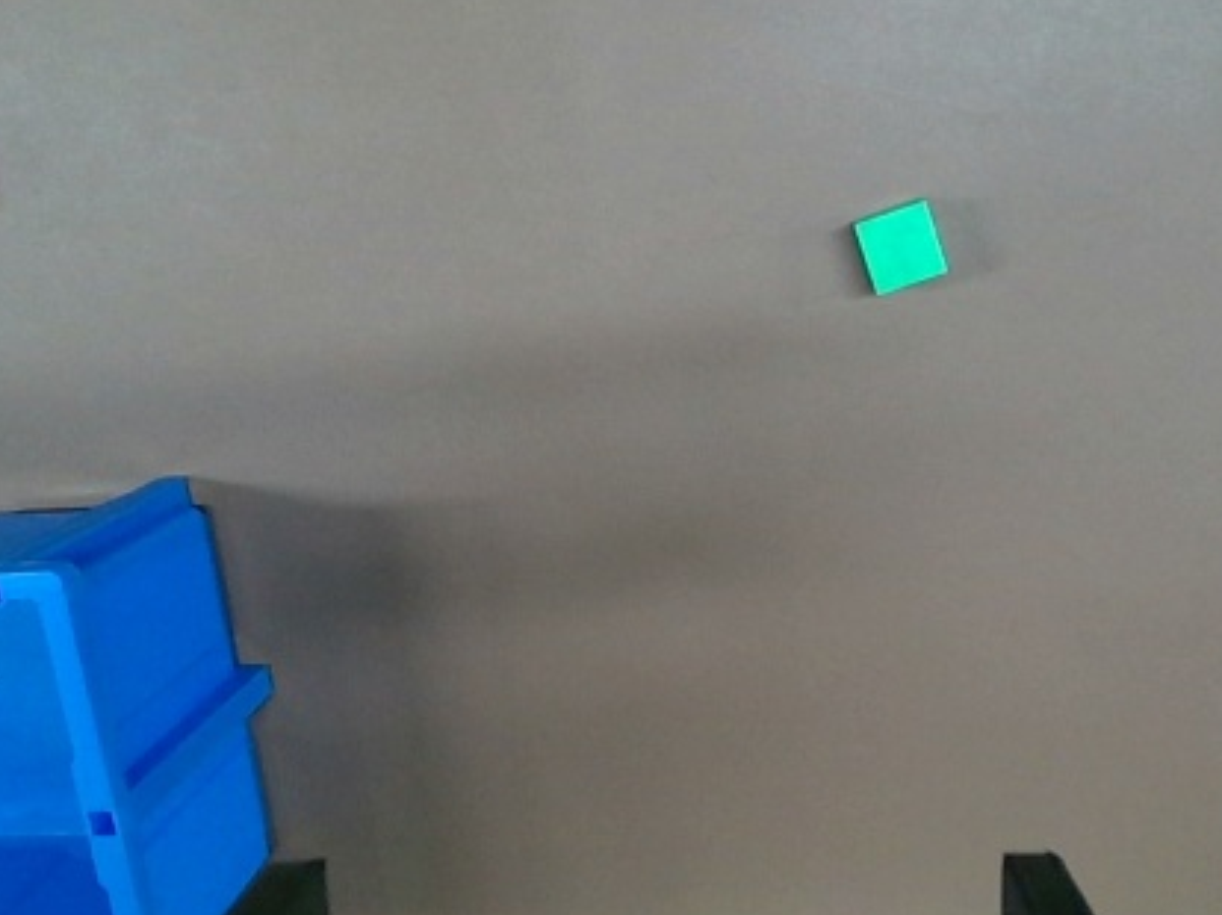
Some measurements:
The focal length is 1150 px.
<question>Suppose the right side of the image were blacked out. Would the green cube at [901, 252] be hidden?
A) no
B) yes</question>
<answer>B) yes</answer>
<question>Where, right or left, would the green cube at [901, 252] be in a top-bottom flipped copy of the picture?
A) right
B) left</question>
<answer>A) right</answer>
